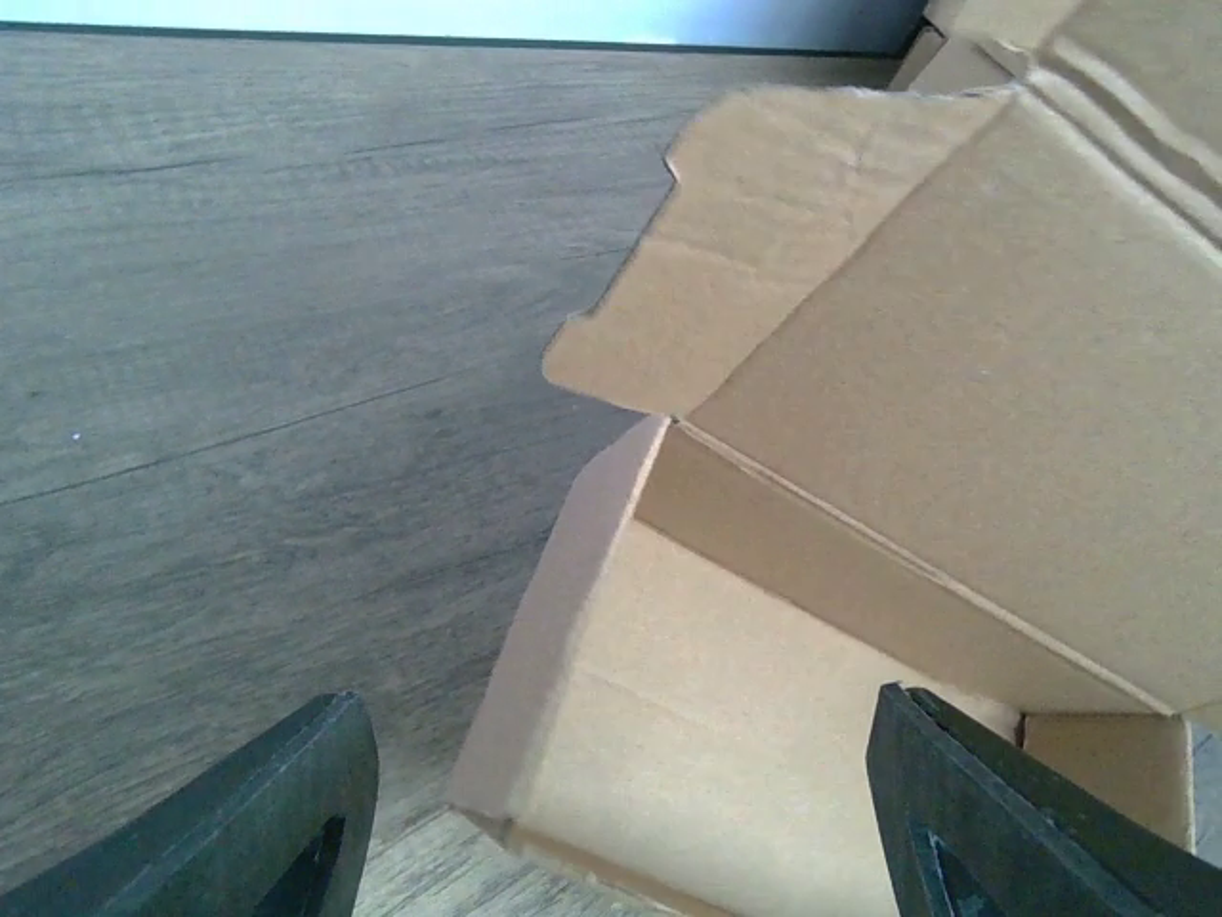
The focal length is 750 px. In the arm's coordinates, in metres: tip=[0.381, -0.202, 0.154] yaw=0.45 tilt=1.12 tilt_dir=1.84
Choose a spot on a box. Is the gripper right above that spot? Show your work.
Box: pixel (930, 469)
Going straight down, the gripper lands at: (441, 890)
Offset right in the picture ≈ 0.073 m
Offset up in the picture ≈ 0.066 m
Picture right, in the arm's axes = (cos(yaw), sin(yaw)) = (cos(0.45), sin(0.45)) = (0.900, 0.435)
Picture up, in the arm's axes = (-sin(yaw), cos(yaw)) = (-0.435, 0.900)
Move = offset right * picture right + offset up * picture up = 0.073 * (0.900, 0.435) + 0.066 * (-0.435, 0.900) = (0.037, 0.091) m
New position = tip + move = (0.381, -0.202) + (0.037, 0.091) = (0.418, -0.111) m
Distance to move = sqrt(0.037^2 + 0.091^2) = 0.098 m
Lined up (within 0.02 m)? 0.098 >= 0.02, so no
